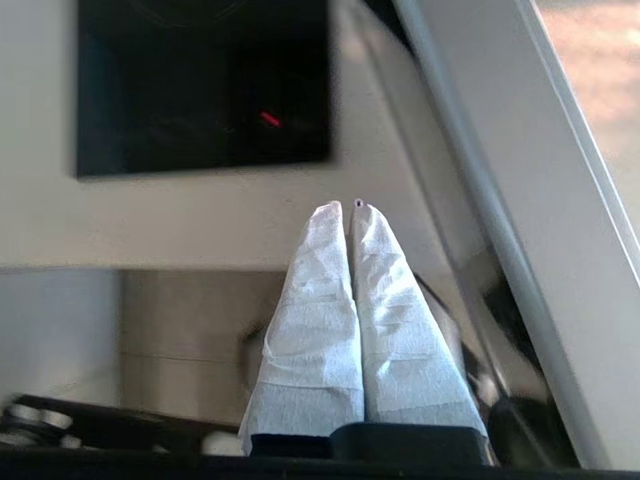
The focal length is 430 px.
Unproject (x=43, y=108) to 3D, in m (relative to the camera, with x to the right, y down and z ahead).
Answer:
(-0.321, -0.153, 0.480)

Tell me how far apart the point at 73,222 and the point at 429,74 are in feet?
1.338

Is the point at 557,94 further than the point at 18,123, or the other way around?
the point at 18,123

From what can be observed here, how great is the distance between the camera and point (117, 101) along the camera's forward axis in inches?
18.00

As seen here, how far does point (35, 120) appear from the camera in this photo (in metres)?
0.482

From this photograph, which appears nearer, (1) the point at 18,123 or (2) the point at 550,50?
(2) the point at 550,50

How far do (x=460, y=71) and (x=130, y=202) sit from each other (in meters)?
0.354

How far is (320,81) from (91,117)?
262mm

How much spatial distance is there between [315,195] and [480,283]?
0.170 metres

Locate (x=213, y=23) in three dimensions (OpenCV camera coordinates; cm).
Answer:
(-10.9, -22.1, 43.2)

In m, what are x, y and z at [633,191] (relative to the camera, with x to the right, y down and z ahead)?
(0.258, -0.040, 0.361)

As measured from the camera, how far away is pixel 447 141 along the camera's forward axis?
38.7cm

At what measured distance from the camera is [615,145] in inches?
14.27

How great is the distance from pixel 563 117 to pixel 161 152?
37.9cm

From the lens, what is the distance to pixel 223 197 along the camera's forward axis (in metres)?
0.433

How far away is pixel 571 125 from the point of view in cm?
36.2

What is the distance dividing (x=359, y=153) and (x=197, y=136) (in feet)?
0.554

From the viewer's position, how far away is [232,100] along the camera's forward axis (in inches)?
16.86

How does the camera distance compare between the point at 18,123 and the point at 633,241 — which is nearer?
the point at 633,241

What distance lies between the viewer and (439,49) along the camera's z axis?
383 millimetres

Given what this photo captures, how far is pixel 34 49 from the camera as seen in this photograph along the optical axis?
1.580 ft
